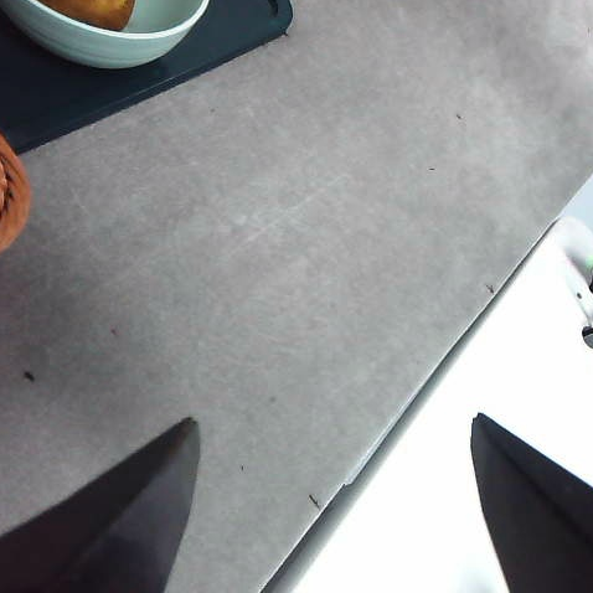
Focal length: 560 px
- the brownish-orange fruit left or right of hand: Left
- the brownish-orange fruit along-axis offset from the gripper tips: 24 cm
